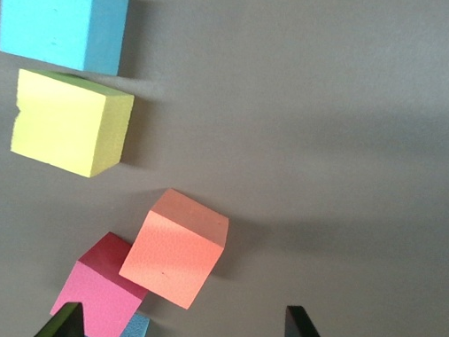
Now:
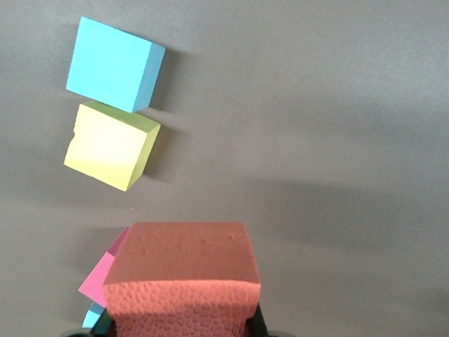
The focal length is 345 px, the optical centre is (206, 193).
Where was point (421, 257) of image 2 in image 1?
out of view
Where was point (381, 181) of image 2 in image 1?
[427, 137]
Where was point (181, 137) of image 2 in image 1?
[161, 109]
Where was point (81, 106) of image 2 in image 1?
[22, 72]
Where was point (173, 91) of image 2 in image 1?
[144, 52]
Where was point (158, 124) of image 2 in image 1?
[130, 95]
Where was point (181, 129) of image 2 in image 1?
[159, 99]
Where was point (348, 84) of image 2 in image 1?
[366, 11]
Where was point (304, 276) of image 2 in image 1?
[338, 275]
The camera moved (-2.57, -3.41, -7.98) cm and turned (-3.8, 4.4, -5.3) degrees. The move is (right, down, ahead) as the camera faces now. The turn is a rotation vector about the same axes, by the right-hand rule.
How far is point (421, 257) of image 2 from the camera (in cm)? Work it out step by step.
Match in image 1: out of view, so can't triangulate
Depth by eye: about 38.1 cm
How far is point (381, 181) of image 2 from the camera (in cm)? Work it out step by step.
Match in image 1: (427, 137)
Lens distortion: small
Without the rotation = (427, 137) rotated by (3.8, -4.4, 5.3) degrees = (398, 135)
Disparity in y = 135 - 181 = -46 px
Pixels from centre = 135 - 193 = -58 px
Depth = (focal length * move down - pixels from centre * move ahead) / disparity = (345 * (-3.41) - (-58) * (-7.98)) / (-46) = (-1176.45 - 462.84) / (-46) = -1639.29 / (-46) = 35.6 cm
